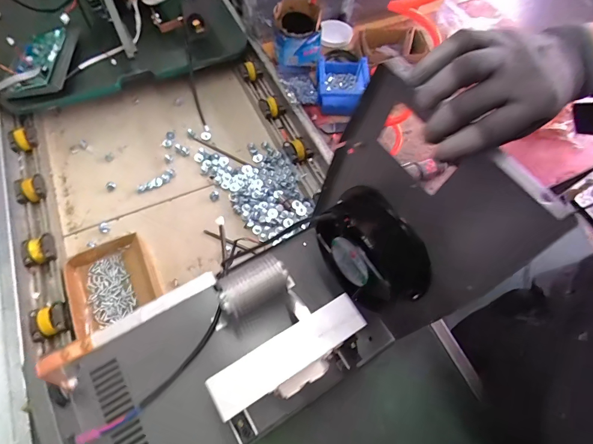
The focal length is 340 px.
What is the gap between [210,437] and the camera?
1.518ft

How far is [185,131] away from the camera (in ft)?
2.75

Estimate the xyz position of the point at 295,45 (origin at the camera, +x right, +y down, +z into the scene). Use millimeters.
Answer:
(-4, -414, 798)

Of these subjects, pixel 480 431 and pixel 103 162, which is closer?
pixel 480 431

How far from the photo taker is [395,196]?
0.49 metres

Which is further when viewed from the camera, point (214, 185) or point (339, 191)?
point (214, 185)

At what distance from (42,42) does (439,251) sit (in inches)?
38.68

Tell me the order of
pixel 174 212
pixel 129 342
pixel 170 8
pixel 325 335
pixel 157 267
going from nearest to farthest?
pixel 325 335 → pixel 129 342 → pixel 157 267 → pixel 174 212 → pixel 170 8

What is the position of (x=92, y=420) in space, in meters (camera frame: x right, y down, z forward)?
(-0.278, 0.270, 0.444)

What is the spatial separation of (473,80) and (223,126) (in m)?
0.69

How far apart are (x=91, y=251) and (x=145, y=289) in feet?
0.42

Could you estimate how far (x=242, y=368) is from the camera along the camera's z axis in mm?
379

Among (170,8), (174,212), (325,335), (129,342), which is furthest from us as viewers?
(170,8)

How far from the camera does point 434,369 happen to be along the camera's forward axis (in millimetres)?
542

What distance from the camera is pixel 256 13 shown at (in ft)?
2.80

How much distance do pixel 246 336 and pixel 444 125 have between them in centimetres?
41.6

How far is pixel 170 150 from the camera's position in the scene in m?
0.80

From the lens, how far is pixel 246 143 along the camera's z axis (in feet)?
2.73

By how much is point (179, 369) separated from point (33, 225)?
1.476ft

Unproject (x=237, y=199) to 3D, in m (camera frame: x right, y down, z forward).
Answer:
(-0.132, -0.050, 0.741)

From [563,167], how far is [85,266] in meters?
1.02

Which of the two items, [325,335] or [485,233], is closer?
[325,335]

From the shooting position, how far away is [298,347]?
0.40 meters
